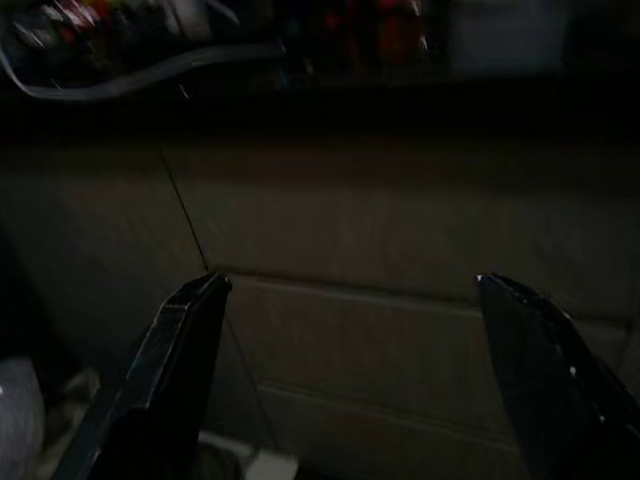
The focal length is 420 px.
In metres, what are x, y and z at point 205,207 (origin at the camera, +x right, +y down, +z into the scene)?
(-0.137, -0.039, 0.501)

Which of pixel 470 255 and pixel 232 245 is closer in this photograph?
pixel 470 255

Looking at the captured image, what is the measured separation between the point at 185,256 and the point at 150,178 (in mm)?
118

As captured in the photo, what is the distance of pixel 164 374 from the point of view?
0.069 m

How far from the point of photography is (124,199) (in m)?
0.545

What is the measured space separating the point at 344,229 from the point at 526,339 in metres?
0.361

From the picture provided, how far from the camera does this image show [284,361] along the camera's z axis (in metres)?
0.637

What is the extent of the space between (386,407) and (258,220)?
344mm

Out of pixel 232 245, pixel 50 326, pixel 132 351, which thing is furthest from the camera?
pixel 50 326

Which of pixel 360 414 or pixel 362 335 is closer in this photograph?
pixel 362 335

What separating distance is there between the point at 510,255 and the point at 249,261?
30.4cm

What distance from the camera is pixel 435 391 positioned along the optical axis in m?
0.551

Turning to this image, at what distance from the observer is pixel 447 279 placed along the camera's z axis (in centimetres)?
43.3

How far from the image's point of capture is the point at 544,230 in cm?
36.0

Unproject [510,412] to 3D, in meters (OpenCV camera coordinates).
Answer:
(0.041, 0.038, 0.090)

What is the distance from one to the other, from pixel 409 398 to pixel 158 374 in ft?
1.872

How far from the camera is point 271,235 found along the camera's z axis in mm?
490

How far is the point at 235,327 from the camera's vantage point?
2.065ft

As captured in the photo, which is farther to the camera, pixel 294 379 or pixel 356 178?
pixel 294 379

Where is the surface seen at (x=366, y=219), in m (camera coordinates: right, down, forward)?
(0.047, -0.021, 0.427)

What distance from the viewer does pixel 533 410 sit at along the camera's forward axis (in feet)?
0.267

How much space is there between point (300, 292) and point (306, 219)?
4.59 inches

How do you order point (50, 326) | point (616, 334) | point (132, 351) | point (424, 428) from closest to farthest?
point (132, 351)
point (616, 334)
point (424, 428)
point (50, 326)
